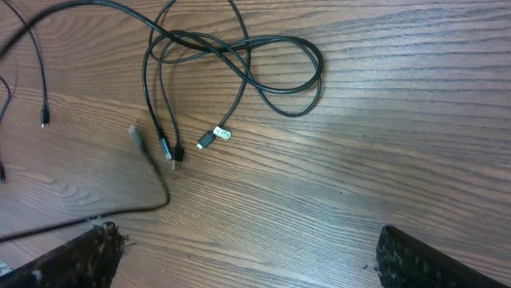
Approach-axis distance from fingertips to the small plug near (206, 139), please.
The along-axis distance from the fingertips to the small plug near (206, 139) works out to 21.8 cm.
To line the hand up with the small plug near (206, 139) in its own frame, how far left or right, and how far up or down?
The in-plane displacement from the gripper axis to the small plug near (206, 139) amounts to 5.9 cm left and 5.7 cm down.
